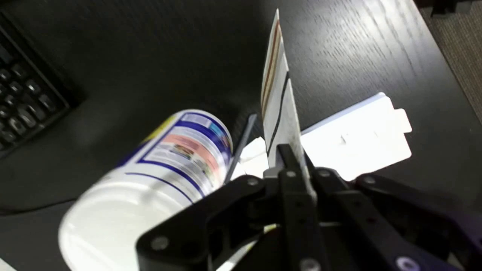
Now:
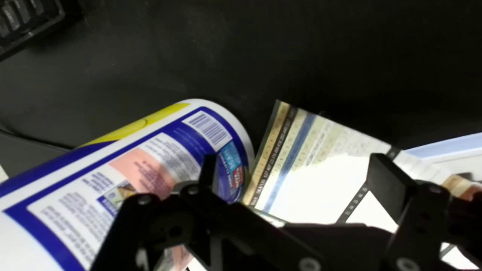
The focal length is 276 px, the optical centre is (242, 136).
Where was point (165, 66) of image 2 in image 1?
[149, 118]
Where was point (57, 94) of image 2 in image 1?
[62, 166]
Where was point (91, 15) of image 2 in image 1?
[86, 101]
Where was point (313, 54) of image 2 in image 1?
[236, 85]
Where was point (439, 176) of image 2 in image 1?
[317, 125]
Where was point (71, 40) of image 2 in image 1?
[71, 122]
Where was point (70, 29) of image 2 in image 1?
[69, 115]
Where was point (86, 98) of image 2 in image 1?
[90, 160]
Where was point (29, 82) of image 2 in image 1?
[33, 165]
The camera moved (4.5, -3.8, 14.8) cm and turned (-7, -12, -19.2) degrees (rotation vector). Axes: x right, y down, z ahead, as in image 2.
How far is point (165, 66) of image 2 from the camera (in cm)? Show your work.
In image 1: (149, 118)
Lens distortion: small
Corrected for the turn = (149, 118) rotated by (7, 12, 19.2) degrees = (224, 66)
Shift in x = 224 - 165 = 59 px
Pixels from centre = 224 - 242 = -18 px
Depth = (focal length * move right - pixels from centre * move ahead) / shift = (276 * 4.5 - (-18) * 14.8) / 59 = (1242 - (-266.4)) / 59 = 1508.4 / 59 = 25.6 cm
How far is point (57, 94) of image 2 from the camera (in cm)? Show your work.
In image 1: (62, 166)
Lens distortion: small
Corrected for the turn = (62, 166) rotated by (7, 12, 19.2) degrees = (139, 85)
Shift in x = 139 - 57 = 82 px
Pixels from centre = 139 - 242 = -103 px
Depth = (focal length * move right - pixels from centre * move ahead) / shift = (276 * 4.5 - (-103) * 14.8) / 82 = (1242 - (-1524.4)) / 82 = 2766.4 / 82 = 33.7 cm
